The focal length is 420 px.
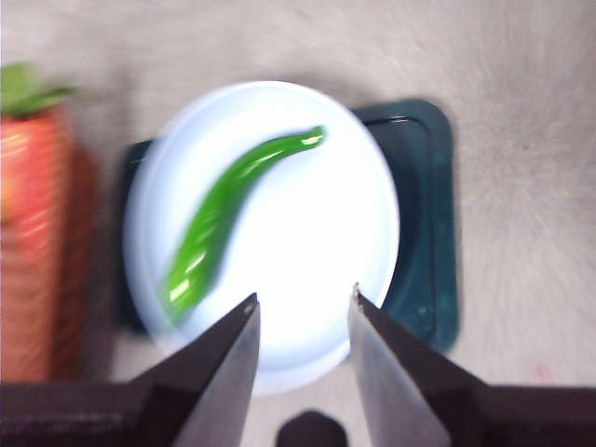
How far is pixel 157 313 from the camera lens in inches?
11.83

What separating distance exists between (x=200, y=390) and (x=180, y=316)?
0.782 ft

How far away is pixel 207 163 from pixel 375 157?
0.422ft

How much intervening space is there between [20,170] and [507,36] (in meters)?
0.345

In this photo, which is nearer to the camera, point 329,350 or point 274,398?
point 329,350

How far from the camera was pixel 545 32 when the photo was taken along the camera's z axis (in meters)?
0.235

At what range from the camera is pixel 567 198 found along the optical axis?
0.743 ft

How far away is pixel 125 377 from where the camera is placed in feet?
1.133

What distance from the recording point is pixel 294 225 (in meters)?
0.284

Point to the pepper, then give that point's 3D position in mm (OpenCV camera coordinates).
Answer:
(228, 209), at (-53, -8, 287)

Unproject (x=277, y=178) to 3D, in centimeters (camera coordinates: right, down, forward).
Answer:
(-1.9, -3.0, 29.1)

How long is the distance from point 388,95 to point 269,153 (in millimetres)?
86

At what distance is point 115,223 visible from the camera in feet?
1.185

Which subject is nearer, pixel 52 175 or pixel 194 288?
pixel 194 288

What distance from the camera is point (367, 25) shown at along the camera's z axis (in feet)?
0.921

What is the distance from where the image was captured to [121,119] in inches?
14.60

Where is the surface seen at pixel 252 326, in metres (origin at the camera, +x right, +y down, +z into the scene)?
(-0.014, 0.028, 0.112)

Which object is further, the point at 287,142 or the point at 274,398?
the point at 274,398
